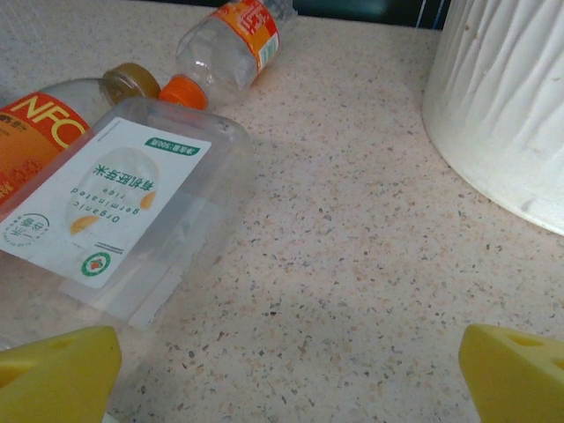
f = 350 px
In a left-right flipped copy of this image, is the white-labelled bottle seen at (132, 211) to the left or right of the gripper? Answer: right
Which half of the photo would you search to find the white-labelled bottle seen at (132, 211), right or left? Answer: left
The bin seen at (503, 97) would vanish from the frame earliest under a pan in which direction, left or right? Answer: left
